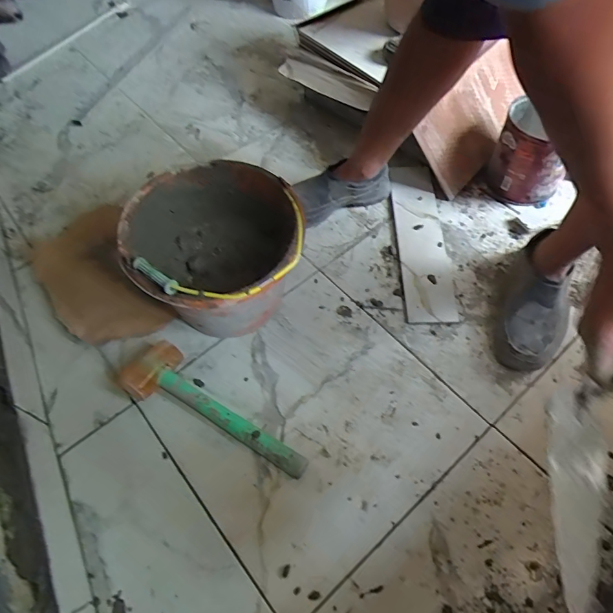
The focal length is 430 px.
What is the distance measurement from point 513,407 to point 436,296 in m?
0.226

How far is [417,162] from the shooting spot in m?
0.938

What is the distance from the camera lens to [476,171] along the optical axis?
941 mm

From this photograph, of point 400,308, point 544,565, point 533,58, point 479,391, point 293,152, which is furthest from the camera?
point 293,152

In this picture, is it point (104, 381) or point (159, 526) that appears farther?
point (104, 381)

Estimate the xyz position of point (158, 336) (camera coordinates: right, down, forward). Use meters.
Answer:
(-0.258, 0.052, 0.754)

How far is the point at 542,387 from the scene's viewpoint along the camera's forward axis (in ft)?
2.311

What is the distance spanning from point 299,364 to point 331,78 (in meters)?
0.727

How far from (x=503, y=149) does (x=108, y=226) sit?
0.834 meters

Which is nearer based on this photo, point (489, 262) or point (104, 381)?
point (104, 381)

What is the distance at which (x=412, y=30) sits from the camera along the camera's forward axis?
67.6cm

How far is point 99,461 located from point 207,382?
7.94 inches

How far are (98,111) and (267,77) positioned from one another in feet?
1.509

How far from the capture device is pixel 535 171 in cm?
85.0

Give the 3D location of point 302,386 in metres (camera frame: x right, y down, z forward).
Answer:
(-0.006, 0.132, 0.716)

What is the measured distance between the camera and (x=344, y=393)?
2.335ft

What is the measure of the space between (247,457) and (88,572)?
256 millimetres

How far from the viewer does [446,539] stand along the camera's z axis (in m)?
0.596

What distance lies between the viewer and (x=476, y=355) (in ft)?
2.401

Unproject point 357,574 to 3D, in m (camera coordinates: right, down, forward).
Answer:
(0.068, 0.357, 0.580)

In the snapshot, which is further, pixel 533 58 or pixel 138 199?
pixel 138 199

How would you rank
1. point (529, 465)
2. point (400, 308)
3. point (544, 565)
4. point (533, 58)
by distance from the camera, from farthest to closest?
point (400, 308)
point (529, 465)
point (544, 565)
point (533, 58)

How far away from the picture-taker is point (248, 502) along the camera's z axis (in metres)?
0.635
